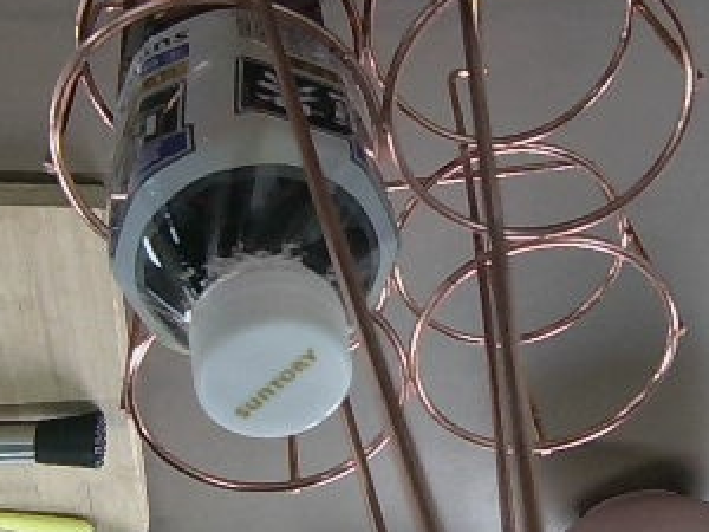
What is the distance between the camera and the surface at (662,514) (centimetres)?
Approximately 77.2 cm.
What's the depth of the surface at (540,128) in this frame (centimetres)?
It's 50.4 cm away.
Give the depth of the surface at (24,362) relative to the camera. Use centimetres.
Roughly 61.4 cm from the viewpoint.
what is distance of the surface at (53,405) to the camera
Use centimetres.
Estimated at 64.7 cm.
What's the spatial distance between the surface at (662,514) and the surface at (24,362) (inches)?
It's about 17.5 in.
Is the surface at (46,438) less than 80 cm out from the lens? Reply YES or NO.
YES
